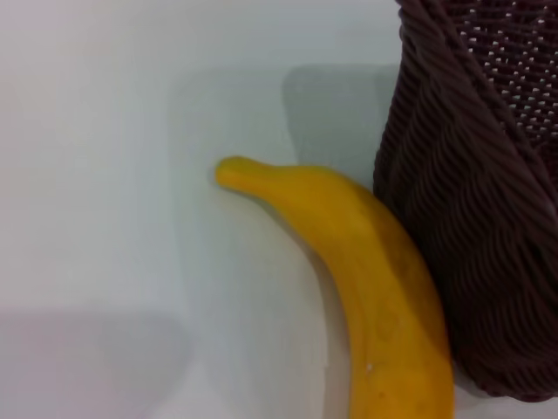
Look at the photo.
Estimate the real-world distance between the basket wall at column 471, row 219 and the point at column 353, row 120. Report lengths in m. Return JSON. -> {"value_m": 0.135}
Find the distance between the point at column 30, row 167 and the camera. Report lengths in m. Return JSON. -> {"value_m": 0.237}
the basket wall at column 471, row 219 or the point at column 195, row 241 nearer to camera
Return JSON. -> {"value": "basket wall at column 471, row 219"}
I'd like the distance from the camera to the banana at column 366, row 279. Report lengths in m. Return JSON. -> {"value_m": 0.223}
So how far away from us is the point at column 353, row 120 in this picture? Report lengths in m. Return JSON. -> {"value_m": 0.322}
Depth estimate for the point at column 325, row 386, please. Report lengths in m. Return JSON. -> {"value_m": 0.224}
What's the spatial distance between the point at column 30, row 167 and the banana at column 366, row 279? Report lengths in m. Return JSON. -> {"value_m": 0.155}
